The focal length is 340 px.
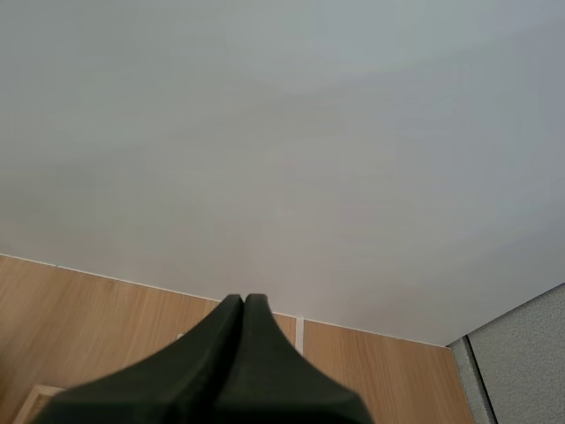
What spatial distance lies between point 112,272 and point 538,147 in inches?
19.63

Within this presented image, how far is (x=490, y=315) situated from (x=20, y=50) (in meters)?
0.599

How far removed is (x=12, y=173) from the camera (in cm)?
33.6

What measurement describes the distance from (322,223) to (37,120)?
0.900ft

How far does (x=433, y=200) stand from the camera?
1.063 ft

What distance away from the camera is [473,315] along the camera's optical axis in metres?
0.488

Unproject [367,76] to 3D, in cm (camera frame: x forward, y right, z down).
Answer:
(23.9, 5.8, -9.8)

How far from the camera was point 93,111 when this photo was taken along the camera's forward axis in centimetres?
27.6

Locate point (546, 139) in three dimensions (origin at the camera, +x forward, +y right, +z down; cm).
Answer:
(26.3, 20.3, -5.9)

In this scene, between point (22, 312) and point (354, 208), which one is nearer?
point (354, 208)

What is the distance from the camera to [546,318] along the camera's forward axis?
426 millimetres

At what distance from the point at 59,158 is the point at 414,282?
1.369 ft

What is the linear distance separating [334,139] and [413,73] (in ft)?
0.248

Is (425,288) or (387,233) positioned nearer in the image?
(387,233)

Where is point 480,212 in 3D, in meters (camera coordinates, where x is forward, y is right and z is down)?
(0.329, 0.190, -0.003)

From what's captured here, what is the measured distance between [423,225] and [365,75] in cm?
17.8

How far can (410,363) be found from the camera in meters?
0.534

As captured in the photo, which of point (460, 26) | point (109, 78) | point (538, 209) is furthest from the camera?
point (538, 209)

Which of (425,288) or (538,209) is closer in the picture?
(538,209)

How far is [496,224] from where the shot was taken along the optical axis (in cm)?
34.2

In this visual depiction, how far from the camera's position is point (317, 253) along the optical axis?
1.322 feet

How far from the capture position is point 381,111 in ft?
0.849

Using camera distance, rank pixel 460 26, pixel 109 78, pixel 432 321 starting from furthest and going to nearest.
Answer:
pixel 432 321 → pixel 109 78 → pixel 460 26
